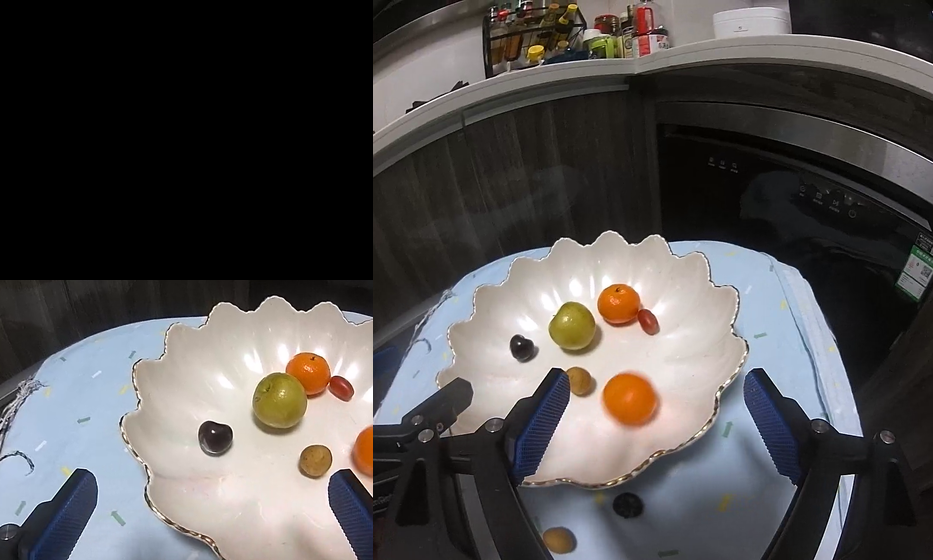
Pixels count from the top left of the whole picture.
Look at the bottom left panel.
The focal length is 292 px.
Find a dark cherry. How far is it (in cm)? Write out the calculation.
Pixel: (214, 437)
Opposite edges: (197, 435), (232, 443)
Size in the image = √((232 - 197)² + (443 - 435)²) = 36 px
Physical size ≈ 2.9 cm
Distance = focal length × physical size / size in the image = 292 × 2.9 / 36 = 23.5 cm
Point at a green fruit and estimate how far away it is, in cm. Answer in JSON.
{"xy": [280, 401], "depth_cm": 23.2}
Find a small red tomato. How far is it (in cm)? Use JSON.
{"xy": [341, 388], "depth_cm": 27.7}
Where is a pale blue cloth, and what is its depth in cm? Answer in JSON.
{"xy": [65, 409], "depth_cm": 28.8}
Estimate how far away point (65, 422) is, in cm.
27.6
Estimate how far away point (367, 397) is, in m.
0.273
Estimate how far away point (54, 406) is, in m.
0.292
